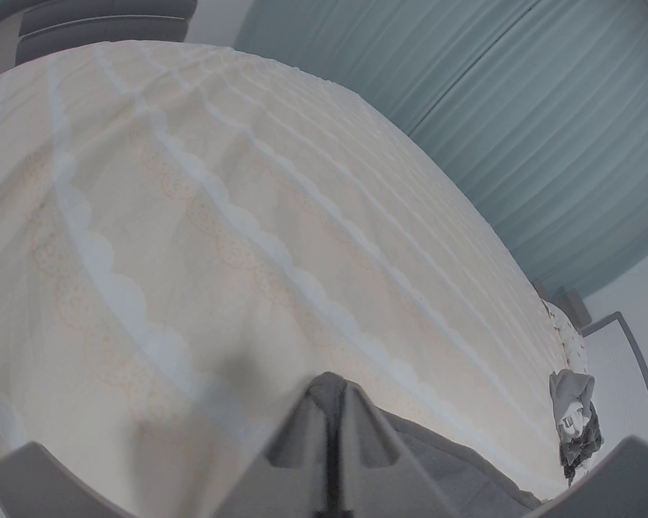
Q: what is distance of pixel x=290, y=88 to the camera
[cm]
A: approximately 36 cm
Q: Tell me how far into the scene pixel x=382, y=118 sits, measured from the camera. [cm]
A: approximately 81 cm
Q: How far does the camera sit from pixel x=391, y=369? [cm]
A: approximately 12 cm
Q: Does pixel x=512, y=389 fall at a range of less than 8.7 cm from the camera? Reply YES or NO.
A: NO
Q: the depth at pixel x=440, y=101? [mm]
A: approximately 969 mm
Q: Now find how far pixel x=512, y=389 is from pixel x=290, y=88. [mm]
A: approximately 613 mm
